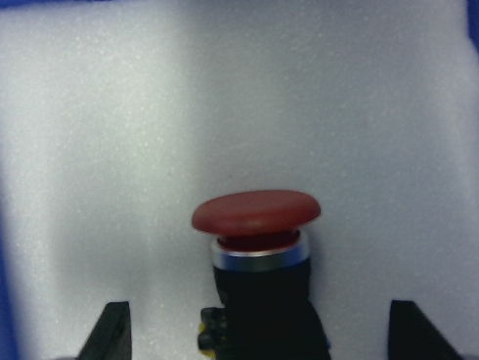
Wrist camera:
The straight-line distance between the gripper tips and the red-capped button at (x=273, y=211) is 5 cm.
